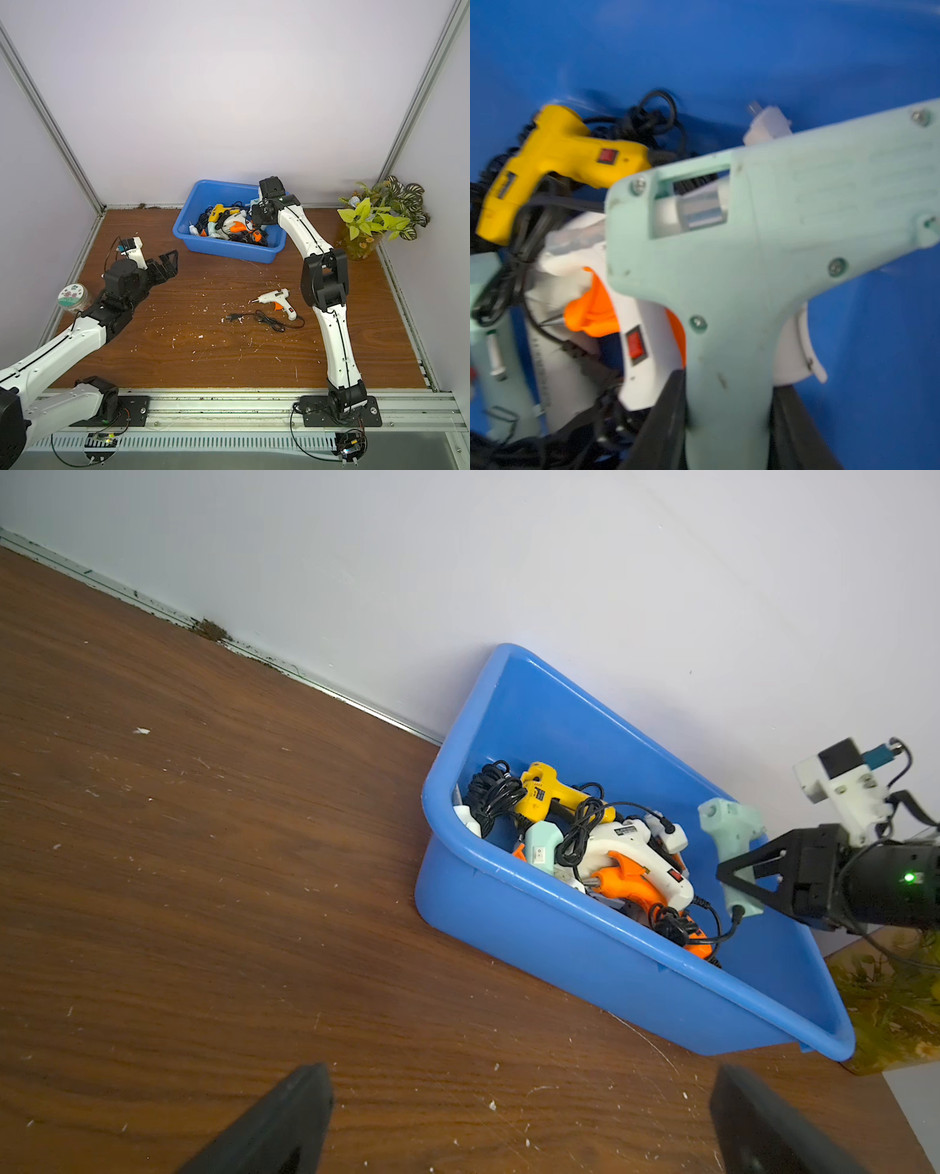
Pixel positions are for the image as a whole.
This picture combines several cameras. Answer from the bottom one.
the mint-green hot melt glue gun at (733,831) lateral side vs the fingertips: right
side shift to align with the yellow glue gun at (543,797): right: 3 centimetres
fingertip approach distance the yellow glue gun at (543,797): 32 centimetres
